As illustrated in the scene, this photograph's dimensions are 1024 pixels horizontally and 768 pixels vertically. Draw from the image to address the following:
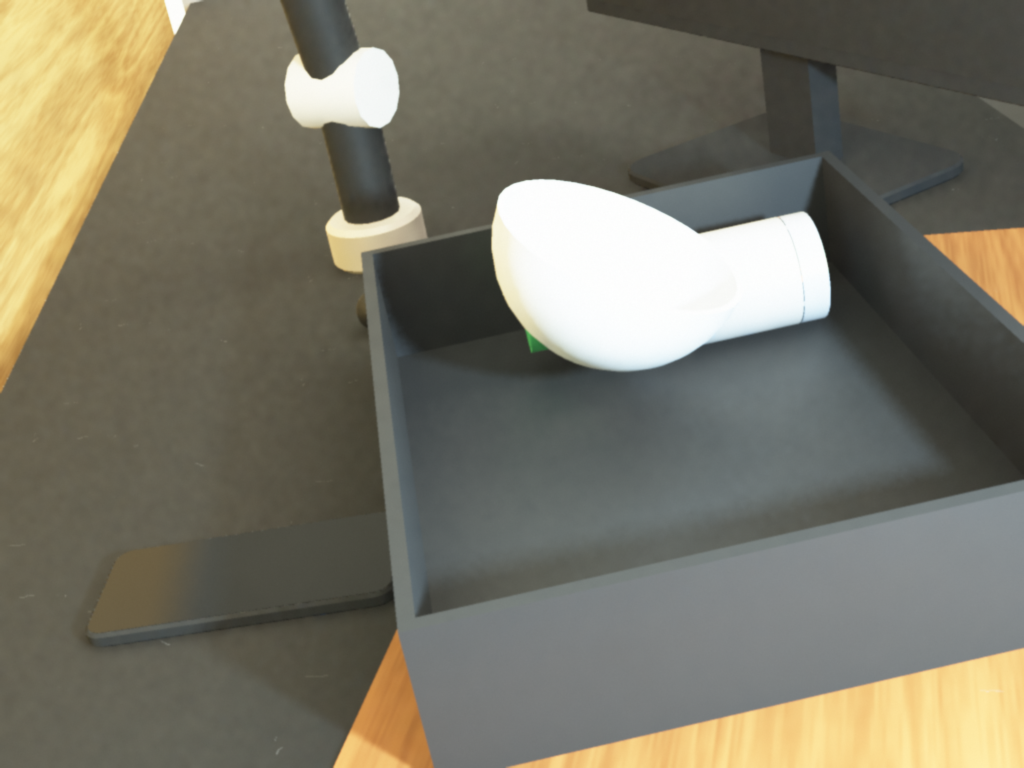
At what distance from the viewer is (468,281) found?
0.904 m

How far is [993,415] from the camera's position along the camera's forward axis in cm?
70.2

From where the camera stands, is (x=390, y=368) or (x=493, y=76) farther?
(x=493, y=76)

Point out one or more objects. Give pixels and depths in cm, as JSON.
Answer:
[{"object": "bowl", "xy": [614, 263], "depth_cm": 82.0}]

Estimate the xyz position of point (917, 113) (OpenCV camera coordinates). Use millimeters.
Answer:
(327, -218, 1161)

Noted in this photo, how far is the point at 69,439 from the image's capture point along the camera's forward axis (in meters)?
0.911

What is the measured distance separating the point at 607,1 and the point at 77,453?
605mm

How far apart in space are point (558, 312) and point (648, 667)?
0.212 m

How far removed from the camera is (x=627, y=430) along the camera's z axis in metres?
0.785

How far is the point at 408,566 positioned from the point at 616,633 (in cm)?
8.8

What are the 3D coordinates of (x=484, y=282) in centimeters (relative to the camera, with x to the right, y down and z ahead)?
(-1.7, -6.4, 90.5)

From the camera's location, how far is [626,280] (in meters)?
0.818

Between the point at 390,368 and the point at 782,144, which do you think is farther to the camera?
the point at 782,144

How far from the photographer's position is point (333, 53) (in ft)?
3.278

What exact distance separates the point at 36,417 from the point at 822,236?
0.525 metres

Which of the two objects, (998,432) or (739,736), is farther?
(998,432)

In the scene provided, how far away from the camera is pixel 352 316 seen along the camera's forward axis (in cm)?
100.3

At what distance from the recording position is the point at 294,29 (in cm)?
99.5
